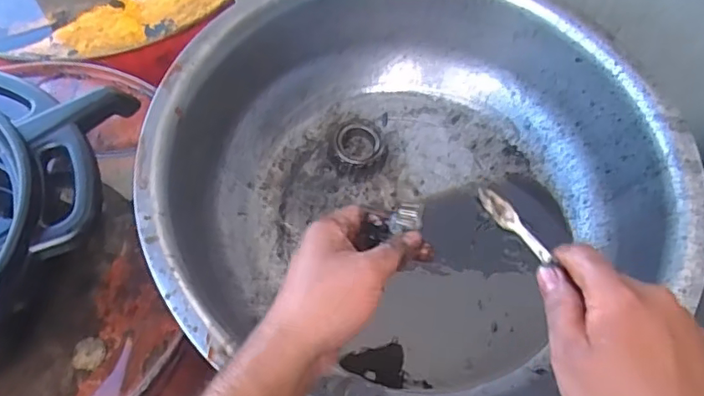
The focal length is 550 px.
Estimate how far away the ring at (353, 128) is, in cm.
66.5
